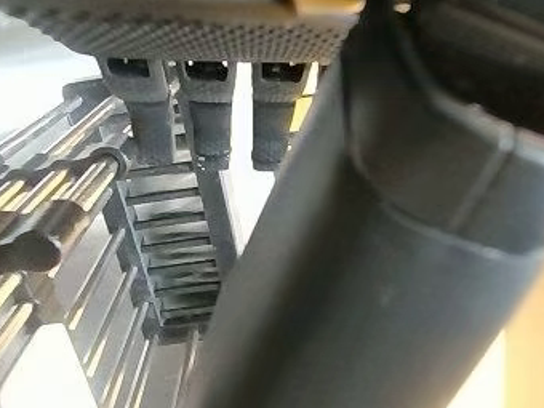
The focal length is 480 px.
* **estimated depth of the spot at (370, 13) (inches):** 2.1
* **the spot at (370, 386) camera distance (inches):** 2.4
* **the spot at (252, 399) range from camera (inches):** 2.7
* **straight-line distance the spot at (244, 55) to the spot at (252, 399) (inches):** 2.3
